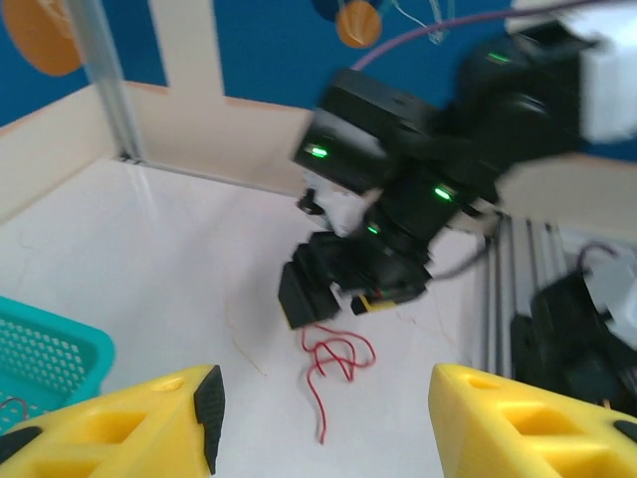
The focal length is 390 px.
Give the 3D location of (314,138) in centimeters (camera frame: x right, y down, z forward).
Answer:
(-0.3, -6.2, 24.6)

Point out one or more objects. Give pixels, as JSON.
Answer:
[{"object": "red cable", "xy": [340, 360]}]

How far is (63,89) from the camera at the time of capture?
0.650 meters

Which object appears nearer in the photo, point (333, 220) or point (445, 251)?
point (333, 220)

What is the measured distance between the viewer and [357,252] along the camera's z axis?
0.309 meters

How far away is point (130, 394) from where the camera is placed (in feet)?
0.248

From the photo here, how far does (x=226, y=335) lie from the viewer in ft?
1.509

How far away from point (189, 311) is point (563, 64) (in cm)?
44.4

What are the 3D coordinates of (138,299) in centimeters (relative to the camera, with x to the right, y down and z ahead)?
(-23.0, 7.7, 49.7)

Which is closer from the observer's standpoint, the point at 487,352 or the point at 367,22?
the point at 487,352

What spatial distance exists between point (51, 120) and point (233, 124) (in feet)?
0.971

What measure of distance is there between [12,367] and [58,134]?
42.4 centimetres

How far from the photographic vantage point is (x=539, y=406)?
7.1cm

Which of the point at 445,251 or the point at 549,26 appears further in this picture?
the point at 445,251

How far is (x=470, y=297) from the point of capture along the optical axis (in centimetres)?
51.0

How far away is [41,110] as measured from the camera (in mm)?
621

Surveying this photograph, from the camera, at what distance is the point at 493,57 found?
214 mm

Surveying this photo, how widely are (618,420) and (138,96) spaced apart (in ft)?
2.718
